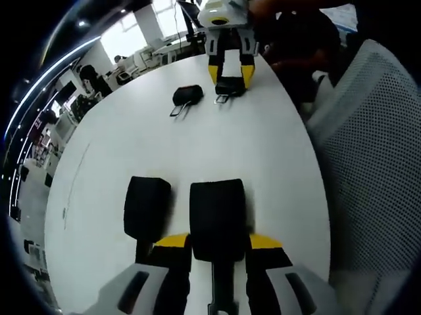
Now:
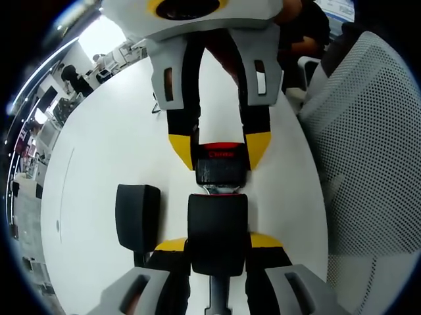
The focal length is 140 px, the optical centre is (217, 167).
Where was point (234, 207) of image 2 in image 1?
[237, 202]
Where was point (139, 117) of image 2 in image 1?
[156, 120]
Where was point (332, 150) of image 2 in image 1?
[336, 157]
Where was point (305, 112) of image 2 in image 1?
[312, 122]
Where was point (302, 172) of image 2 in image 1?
[306, 177]
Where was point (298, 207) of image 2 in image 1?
[301, 210]
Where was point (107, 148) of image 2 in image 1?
[123, 146]
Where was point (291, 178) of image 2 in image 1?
[295, 182]
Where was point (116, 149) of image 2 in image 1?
[132, 148]
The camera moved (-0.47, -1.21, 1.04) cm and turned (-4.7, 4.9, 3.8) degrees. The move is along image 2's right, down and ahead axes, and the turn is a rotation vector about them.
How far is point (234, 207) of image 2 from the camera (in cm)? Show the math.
Match in image 1: (237, 202)
Lens distortion: small
Corrected for the turn = (237, 202) rotated by (4.7, -4.9, -3.8) degrees = (227, 189)
Shift in y = 189 − 207 = -18 px
Pixels from centre = 189 − 167 = 22 px
Depth = (focal length × move down − pixels from centre × move ahead) / shift = (140 × (-1.21) − 22 × 1.04) / (-18) = (-169.4 − 22.88) / (-18) = -192.28 / (-18) = 10.7 cm
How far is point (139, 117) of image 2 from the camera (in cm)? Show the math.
Match in image 1: (156, 120)
Lens distortion: too large to triangulate
Depth ≈ 21.0 cm
